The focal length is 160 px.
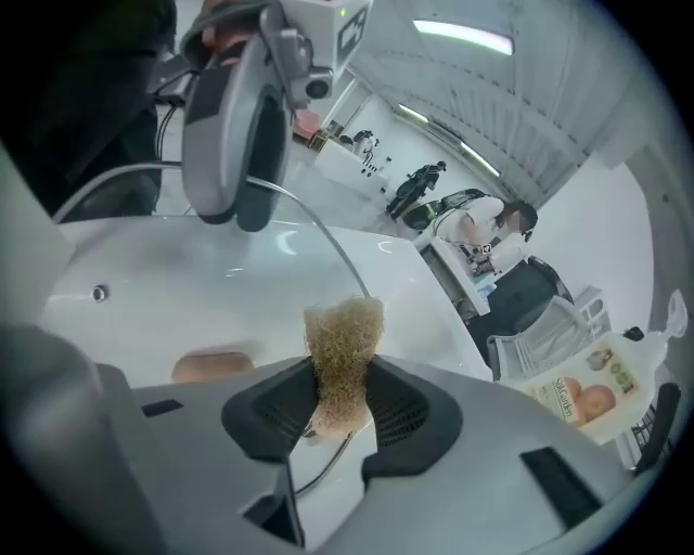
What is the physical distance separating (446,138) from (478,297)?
17.756 ft

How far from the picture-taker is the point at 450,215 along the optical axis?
123.1cm

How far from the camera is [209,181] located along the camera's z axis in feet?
0.172

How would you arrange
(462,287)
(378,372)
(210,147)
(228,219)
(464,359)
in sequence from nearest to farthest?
(210,147) < (228,219) < (378,372) < (464,359) < (462,287)

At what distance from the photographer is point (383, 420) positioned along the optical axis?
0.259 feet

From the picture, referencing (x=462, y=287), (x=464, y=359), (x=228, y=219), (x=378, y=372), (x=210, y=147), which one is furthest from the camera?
(x=462, y=287)

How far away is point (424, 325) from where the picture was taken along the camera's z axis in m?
0.299

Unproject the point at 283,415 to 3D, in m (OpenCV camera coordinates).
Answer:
(-0.031, 0.072, 0.066)

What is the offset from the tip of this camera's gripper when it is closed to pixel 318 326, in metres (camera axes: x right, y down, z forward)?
(-0.009, -0.020, -0.005)

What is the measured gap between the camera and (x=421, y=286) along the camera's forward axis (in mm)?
318

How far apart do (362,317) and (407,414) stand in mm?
58

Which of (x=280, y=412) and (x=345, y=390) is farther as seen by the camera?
(x=345, y=390)

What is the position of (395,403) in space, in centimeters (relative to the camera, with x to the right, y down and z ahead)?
(2.7, 6.9, 7.2)

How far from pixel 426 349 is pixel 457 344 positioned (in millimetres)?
61

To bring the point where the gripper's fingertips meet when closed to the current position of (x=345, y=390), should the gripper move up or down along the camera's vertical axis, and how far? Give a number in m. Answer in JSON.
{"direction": "down", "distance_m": 0.024}

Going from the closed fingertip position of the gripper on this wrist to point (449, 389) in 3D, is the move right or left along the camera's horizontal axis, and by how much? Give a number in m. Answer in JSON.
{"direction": "right", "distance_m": 0.053}

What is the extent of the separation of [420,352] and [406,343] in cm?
3.5

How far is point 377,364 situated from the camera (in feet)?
0.302

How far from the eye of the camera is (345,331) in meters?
0.098

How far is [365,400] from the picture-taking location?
9.8 cm

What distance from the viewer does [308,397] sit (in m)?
0.088

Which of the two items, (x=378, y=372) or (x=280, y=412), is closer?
(x=280, y=412)

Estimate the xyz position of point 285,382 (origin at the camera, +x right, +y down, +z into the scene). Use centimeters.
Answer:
(-2.8, 5.2, 6.9)

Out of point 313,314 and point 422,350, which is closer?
point 313,314

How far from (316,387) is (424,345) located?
0.274 m

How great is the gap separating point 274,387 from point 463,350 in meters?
0.348

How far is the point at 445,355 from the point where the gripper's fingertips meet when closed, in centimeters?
27.6
